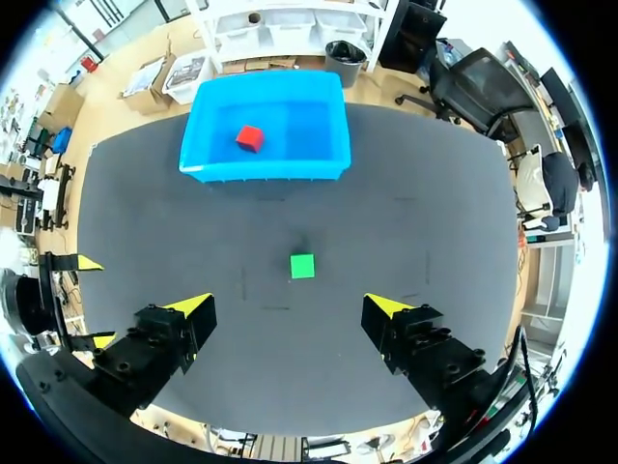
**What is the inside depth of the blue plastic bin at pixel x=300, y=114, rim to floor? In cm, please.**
7.0 centimeters

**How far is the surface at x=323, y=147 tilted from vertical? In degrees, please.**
87°

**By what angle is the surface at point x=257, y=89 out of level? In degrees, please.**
86°

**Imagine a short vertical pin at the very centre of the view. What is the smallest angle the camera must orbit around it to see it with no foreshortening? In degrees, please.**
85°

